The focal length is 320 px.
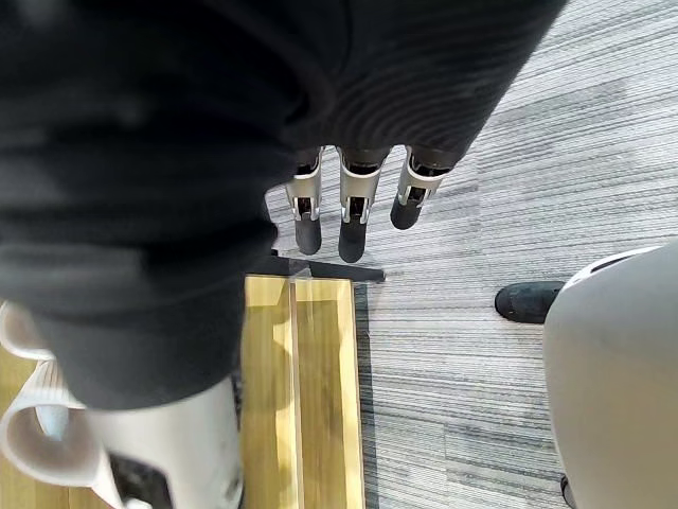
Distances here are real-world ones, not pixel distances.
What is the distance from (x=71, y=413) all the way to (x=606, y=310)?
42.5 cm

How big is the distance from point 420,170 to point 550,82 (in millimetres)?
575

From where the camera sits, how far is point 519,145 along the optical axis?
0.53 meters

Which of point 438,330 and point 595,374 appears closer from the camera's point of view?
point 595,374

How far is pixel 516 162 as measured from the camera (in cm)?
53.2

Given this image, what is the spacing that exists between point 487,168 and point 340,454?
22.75 inches

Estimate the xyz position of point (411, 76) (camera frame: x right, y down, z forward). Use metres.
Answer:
(0.015, -0.035, 0.057)

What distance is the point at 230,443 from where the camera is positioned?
0.07 m

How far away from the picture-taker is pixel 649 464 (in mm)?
106

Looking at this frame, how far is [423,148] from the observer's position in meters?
0.09

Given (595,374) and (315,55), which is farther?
(595,374)

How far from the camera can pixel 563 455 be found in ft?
0.48

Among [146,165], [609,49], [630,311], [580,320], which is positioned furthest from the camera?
[609,49]

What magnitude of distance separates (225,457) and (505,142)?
62.7cm

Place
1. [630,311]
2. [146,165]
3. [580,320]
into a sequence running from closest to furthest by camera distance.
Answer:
1. [146,165]
2. [630,311]
3. [580,320]

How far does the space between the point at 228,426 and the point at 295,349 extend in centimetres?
39.2

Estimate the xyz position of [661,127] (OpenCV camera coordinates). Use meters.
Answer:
(0.467, -0.198, 0.435)

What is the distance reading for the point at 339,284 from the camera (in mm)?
596

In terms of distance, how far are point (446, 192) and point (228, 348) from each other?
0.60 meters

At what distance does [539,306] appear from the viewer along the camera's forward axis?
48.4 cm

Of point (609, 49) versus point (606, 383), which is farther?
point (609, 49)

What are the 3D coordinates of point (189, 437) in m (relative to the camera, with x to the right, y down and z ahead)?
(-0.025, 0.030, 0.057)

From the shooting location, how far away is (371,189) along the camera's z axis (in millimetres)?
139
